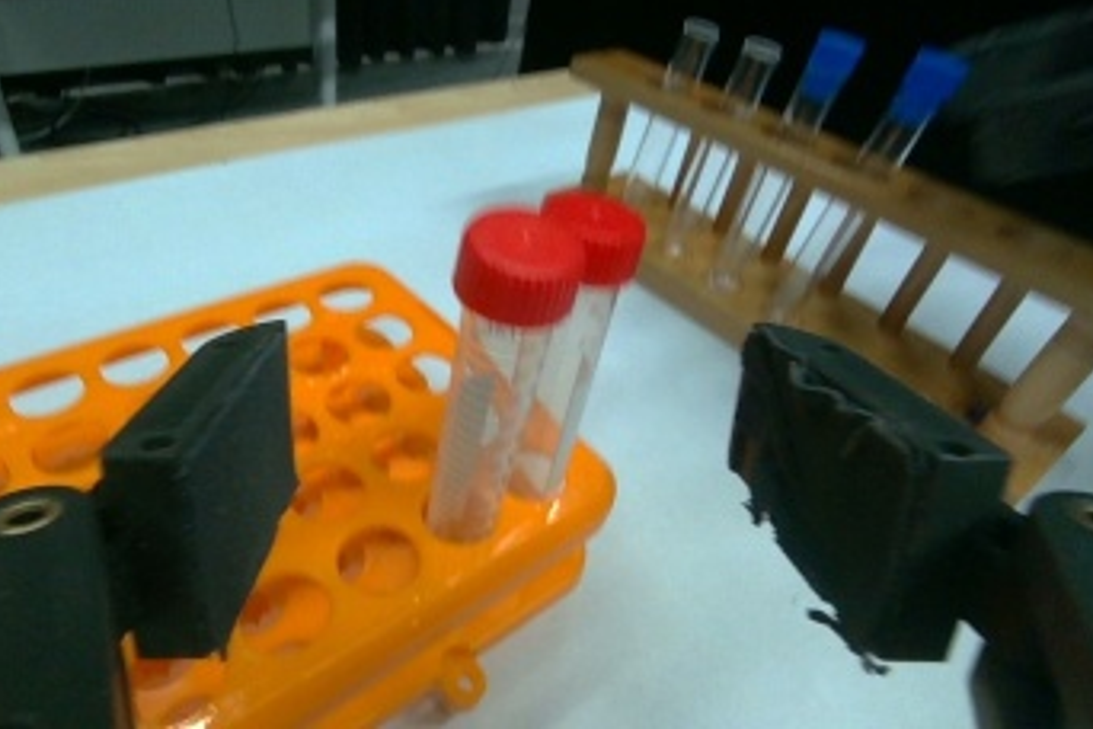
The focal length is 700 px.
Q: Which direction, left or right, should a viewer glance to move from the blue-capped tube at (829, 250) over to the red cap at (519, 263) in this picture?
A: Left
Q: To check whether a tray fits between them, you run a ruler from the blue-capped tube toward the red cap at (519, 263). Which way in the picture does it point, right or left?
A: Left
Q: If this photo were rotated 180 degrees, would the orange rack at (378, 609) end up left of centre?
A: No
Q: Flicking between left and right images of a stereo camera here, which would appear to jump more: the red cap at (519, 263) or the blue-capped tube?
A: The red cap
